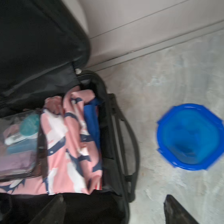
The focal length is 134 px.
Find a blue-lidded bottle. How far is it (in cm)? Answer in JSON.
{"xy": [192, 134], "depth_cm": 20.0}
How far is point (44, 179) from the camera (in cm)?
31.5
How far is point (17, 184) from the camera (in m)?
0.337
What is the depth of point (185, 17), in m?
0.338
